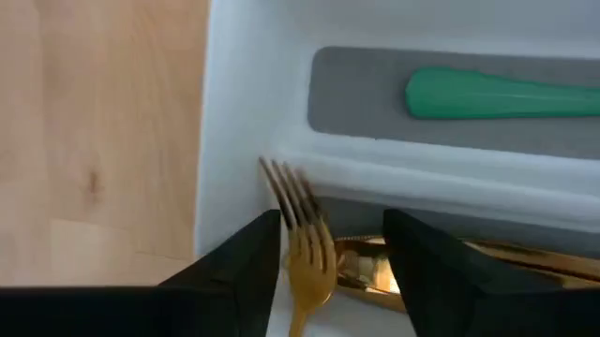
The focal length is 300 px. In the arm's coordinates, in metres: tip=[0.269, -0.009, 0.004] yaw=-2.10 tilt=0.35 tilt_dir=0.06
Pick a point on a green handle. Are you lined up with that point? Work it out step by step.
Green handle: at (506, 94)
Going straight down, the gripper lands at: (332, 218)
Gap right in the picture ≈ 0.058 m
Gap up in the picture ≈ 0.044 m
Picture right, in the arm's axes = (cos(yaw), sin(yaw)) = (cos(-2.10), sin(-2.10)) = (-0.505, -0.863)
Picture up, in the arm's axes = (-sin(yaw), cos(yaw)) = (0.863, -0.505)
Move = gap right · picture right + gap up · picture up = 0.058 · (-0.505, -0.863) + 0.044 · (0.863, -0.505) = (0.009, -0.072) m
Target = tip + move = (0.269, -0.009) + (0.009, -0.072) = (0.278, -0.081) m
Length of the move = √(0.009² + (-0.072)²) = 0.073 m
Lined up (within 0.02 m)? 0.073 ≥ 0.02, so no
